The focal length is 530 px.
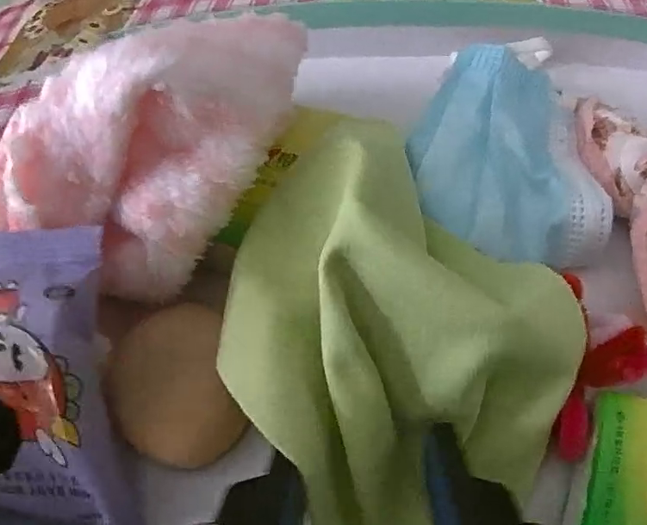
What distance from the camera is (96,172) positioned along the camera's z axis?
0.449 ft

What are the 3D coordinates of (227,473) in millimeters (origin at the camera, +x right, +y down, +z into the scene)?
(-29, 62, 145)

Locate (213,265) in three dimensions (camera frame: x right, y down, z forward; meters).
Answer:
(-0.035, 0.001, 0.168)

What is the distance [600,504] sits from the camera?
0.341 feet

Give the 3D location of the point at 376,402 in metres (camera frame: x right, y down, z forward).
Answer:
(0.011, 0.031, 0.114)

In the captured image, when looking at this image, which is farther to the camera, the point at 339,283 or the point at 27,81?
the point at 27,81

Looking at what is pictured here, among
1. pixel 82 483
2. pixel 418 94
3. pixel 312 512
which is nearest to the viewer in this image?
pixel 312 512

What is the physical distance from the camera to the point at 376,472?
0.11 m

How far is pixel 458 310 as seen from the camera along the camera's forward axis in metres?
0.11

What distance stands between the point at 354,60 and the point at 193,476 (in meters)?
0.19

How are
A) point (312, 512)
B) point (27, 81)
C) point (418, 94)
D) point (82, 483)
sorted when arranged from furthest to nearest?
point (27, 81) > point (418, 94) > point (82, 483) > point (312, 512)

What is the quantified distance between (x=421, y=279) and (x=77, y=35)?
31.2 cm

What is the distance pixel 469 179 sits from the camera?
0.16 meters

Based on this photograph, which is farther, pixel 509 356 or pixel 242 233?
pixel 242 233

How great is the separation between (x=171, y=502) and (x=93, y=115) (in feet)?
0.37

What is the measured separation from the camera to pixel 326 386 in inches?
4.62

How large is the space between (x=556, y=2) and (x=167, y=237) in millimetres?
248

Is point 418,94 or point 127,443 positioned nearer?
point 127,443

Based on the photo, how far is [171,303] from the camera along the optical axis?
0.16 m

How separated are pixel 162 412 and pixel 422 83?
16.9cm

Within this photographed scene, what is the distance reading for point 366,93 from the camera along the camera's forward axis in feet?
0.72

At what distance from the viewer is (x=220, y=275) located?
169 mm

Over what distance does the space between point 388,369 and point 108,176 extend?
0.09m
